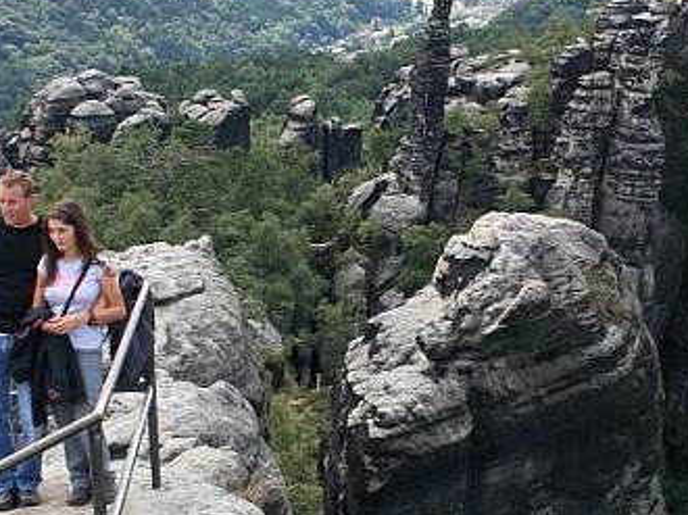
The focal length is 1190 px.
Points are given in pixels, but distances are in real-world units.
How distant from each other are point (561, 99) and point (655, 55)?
4.80 metres

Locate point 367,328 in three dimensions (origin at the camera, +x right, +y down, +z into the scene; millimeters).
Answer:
(497, 1505, 25391)

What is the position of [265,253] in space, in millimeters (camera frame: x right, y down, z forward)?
(-2980, -166, 44822)

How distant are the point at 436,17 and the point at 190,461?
134ft

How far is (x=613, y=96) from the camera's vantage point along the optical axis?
46.4 m

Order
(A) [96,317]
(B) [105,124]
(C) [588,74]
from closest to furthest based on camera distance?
(A) [96,317], (C) [588,74], (B) [105,124]

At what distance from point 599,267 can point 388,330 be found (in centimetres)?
439

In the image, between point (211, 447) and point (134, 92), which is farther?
point (134, 92)

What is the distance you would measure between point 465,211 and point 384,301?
7179mm

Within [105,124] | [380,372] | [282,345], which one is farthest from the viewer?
[105,124]

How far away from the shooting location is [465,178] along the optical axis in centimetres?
4990

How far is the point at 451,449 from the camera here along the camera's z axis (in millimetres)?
22093

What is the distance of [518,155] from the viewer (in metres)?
49.7

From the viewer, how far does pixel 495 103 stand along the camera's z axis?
5258 centimetres

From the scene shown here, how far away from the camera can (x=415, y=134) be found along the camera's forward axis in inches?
2012

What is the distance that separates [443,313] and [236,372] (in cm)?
620

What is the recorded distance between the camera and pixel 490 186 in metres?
49.7

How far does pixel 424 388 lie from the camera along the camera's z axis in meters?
22.1

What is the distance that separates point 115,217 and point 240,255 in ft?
17.4

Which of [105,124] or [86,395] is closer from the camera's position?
[86,395]

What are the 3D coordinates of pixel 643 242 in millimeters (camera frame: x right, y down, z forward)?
(11491, -580, 46365)

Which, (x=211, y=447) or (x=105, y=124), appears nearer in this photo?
(x=211, y=447)

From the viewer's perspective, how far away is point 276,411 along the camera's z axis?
32.1 meters
